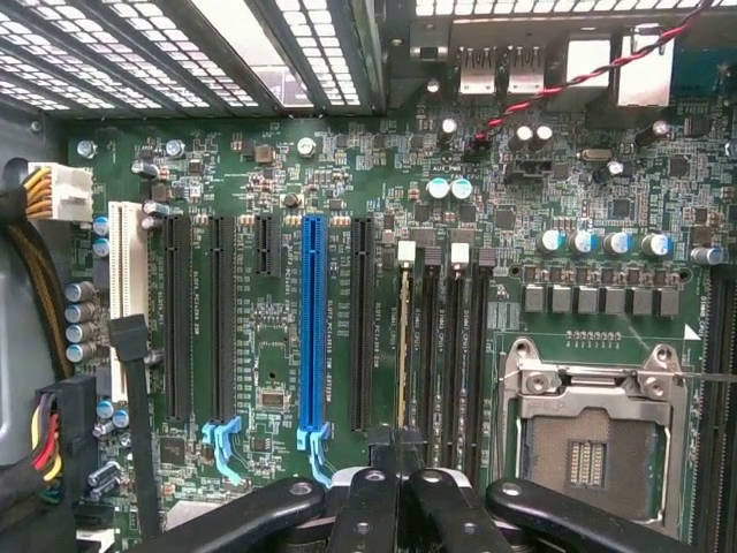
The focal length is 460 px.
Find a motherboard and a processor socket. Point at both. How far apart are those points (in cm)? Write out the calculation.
Motherboard: pixel (339, 279), depth ≈ 19.5 cm
Processor socket: pixel (594, 432), depth ≈ 18.5 cm
Offset in the image plane ≈ 12.3 cm
Depth offset = 19.5 − 18.5 = 1.0 cm
Distance = √(offset in the image plane² + depth offset²) = √(12.3² + 1.0²) = 12.3 cm
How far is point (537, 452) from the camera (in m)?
0.19
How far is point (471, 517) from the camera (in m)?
0.08
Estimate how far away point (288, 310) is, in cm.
19.8
